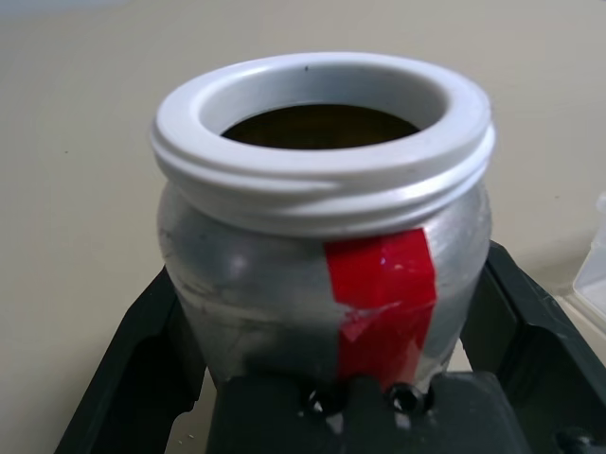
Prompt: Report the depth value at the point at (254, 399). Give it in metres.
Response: 0.063

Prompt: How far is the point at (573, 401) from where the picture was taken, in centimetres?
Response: 6.8

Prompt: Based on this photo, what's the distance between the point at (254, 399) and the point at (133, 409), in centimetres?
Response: 2.6

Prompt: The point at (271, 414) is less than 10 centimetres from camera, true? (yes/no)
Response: yes

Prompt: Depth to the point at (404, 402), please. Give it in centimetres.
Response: 6.1

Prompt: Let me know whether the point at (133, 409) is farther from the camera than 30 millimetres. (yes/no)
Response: yes

